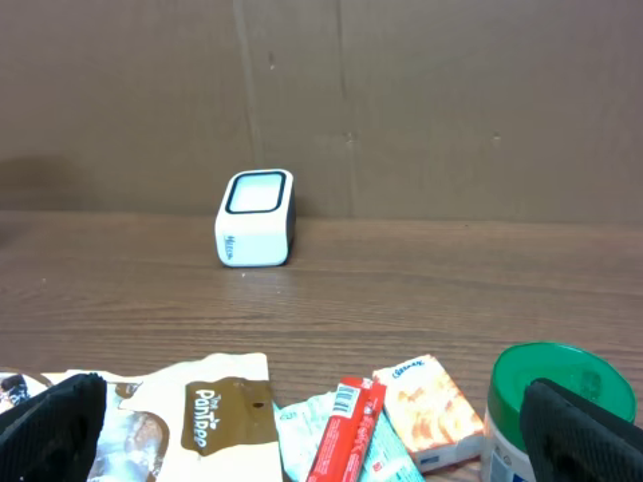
what move, relative to the hand itself, reaches the red wrapper at <359, 402>
A rough figure will do. Say it as you would aloud.
Twenty-nine millimetres to the right, one hundred forty-eight millimetres down, one hundred forty-six millimetres forward
How far ahead of the fingertips, in the direction they point, is the green lid at <557, 362>? A rough figure will do. Say it as you would aloud.
One hundred twelve millimetres
do i go right to grab the green packet at <299, 419>?
No
So is the green lid at <557, 362> left of the fingers, or right of them?
Right
How far ahead of your fingertips is the green packet at <299, 419>, counting only the way the gripper faces? A rough figure will do. Say it as you would aloud.
One hundred forty-six millimetres
Relative to the claw's center line in the wrist camera, how far up or down is the green packet at <299, 419>? A rough figure will do. Say it as you would aloud.
One hundred sixty-three millimetres down
